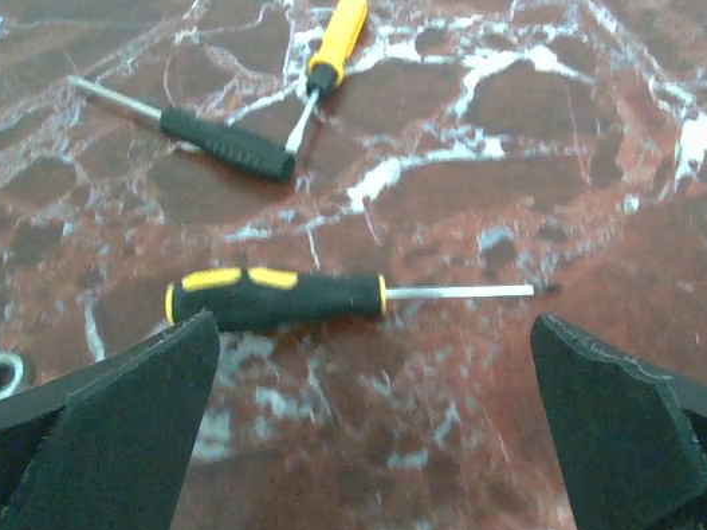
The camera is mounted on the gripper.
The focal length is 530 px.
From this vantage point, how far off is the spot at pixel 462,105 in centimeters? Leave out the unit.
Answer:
27.7
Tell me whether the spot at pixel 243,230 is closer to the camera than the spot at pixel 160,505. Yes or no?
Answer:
No
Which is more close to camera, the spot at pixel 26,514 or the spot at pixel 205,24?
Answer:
spot at pixel 26,514
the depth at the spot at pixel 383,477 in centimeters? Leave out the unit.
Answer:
18.5
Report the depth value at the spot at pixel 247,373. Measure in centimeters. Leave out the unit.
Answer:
20.7
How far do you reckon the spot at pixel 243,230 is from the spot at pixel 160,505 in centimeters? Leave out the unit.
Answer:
14.5
